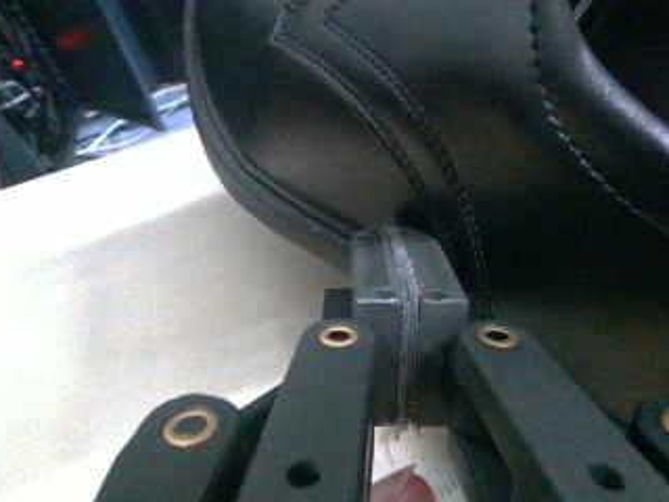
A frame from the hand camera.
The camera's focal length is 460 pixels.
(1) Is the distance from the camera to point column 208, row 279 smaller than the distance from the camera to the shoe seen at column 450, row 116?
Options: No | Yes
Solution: No
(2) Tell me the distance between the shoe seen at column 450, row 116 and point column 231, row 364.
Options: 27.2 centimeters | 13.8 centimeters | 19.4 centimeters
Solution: 13.8 centimeters
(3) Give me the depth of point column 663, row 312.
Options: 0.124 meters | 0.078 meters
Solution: 0.078 meters
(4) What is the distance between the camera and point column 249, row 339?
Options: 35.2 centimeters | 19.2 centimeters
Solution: 19.2 centimeters
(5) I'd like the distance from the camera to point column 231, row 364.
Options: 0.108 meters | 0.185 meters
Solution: 0.185 meters
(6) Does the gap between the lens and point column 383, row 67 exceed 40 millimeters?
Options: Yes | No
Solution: Yes
